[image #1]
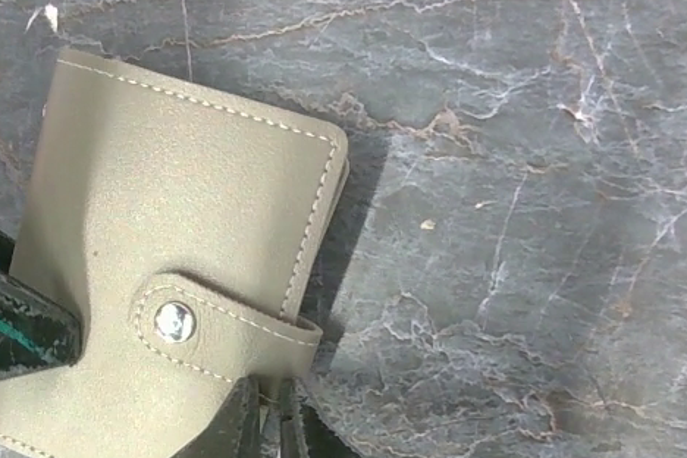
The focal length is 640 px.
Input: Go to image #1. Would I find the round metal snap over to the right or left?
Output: left
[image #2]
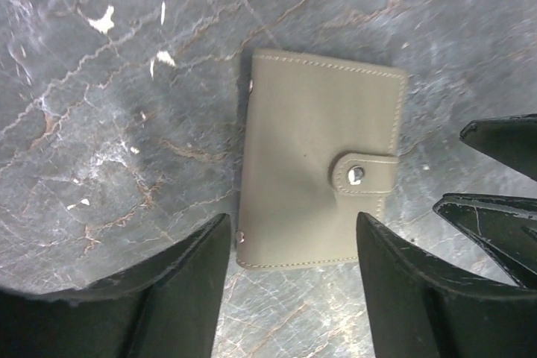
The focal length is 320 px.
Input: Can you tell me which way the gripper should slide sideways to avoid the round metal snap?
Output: left
